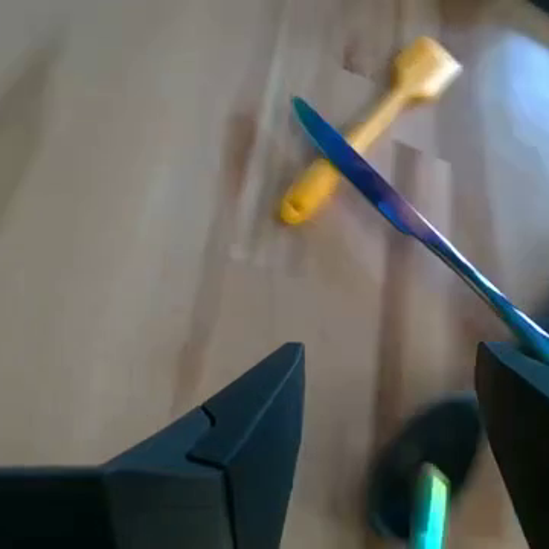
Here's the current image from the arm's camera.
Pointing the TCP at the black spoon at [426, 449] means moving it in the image down.
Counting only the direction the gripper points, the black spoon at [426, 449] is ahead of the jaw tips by 9.9 centimetres.
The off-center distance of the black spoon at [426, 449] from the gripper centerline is 2.6 centimetres right.
